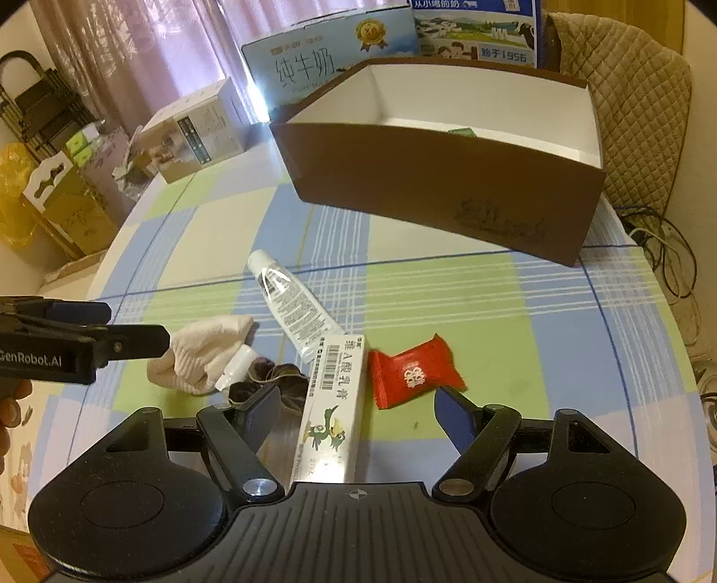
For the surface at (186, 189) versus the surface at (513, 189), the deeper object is the surface at (186, 189).
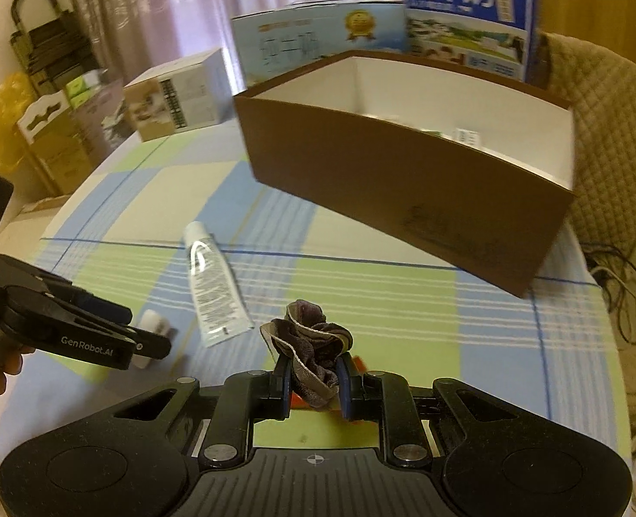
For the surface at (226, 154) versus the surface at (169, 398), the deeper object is the surface at (226, 154).
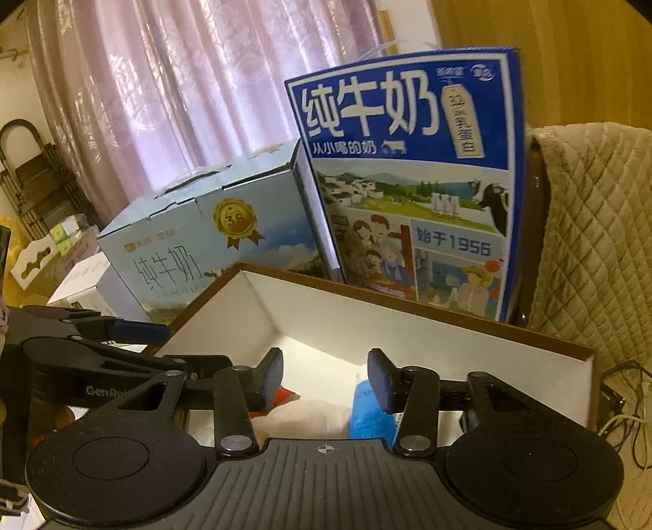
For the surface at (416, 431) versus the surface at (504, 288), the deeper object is the surface at (504, 288).
